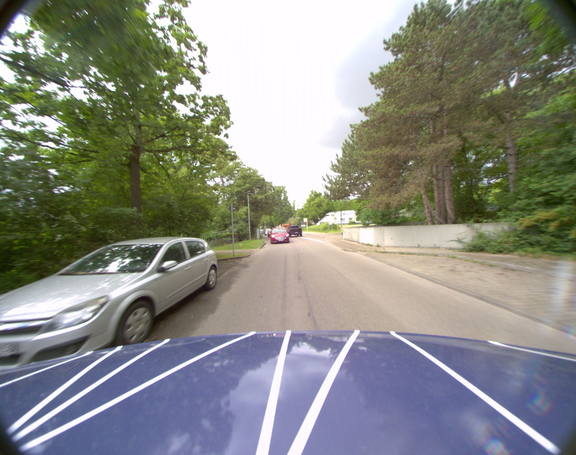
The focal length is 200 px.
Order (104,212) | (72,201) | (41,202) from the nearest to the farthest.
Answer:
(41,202) < (72,201) < (104,212)

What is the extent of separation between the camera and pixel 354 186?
87.2ft

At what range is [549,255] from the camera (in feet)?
21.4

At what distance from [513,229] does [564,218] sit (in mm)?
1137

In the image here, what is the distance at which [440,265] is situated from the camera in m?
7.34

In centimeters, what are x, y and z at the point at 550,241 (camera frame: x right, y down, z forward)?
(833, 36, 646)

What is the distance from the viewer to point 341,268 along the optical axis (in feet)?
25.6

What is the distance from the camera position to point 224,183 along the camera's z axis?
36.2 metres

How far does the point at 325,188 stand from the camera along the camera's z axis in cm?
2468

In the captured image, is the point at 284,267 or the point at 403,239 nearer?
the point at 284,267

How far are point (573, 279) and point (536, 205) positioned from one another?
338 cm

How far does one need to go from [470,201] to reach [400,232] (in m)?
12.7

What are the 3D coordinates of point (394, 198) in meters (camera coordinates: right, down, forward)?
(4.94, -1.45, 9.53)

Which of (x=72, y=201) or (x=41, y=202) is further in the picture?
(x=72, y=201)

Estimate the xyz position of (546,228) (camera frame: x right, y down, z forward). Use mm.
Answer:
(8485, -49, 6679)

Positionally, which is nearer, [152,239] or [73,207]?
[73,207]

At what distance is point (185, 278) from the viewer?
4.11 metres

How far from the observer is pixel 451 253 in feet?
28.8

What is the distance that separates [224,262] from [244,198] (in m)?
21.9

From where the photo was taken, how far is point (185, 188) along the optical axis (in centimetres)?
950

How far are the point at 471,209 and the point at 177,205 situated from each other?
2236cm

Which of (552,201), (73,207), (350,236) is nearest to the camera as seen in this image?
(73,207)

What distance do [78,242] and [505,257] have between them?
13.2m
